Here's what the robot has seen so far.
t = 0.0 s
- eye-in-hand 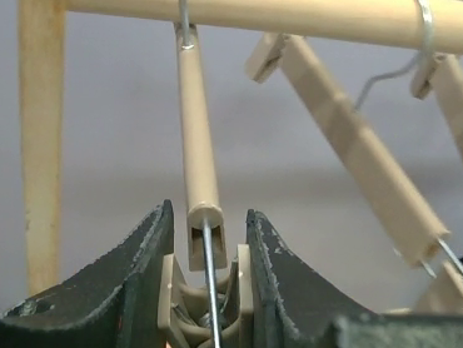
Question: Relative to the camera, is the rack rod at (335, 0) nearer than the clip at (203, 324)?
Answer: no

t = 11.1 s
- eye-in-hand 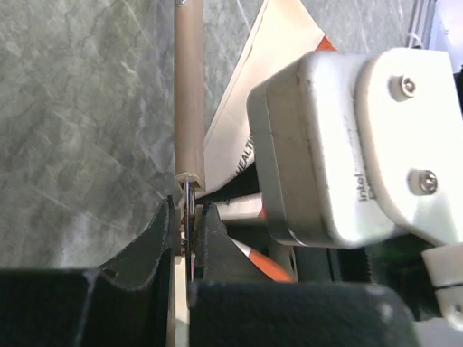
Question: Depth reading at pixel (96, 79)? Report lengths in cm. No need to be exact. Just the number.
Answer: 19

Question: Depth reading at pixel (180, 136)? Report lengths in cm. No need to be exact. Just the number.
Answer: 16

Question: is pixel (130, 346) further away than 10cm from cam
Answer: no

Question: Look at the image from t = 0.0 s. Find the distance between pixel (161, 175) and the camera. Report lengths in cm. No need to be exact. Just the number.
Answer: 56

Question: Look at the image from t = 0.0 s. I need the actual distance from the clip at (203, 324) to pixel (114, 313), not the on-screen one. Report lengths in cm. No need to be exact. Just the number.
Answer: 6

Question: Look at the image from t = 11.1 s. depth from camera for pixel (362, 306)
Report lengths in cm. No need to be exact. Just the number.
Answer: 3

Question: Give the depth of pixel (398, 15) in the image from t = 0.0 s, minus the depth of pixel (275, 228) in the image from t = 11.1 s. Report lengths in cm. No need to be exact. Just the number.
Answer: 12

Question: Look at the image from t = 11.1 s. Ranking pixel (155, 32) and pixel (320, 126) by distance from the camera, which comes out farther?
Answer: pixel (155, 32)

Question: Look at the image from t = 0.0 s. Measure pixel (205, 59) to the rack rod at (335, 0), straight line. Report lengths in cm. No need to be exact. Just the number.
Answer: 27

